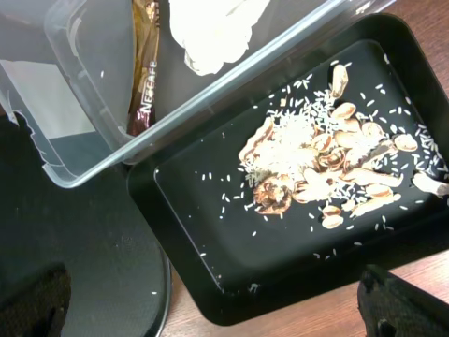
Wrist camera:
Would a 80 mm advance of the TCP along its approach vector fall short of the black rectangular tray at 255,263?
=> yes
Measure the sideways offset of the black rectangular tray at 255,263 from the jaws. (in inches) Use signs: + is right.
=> +1.8
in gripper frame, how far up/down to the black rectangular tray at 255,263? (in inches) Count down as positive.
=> +6.2
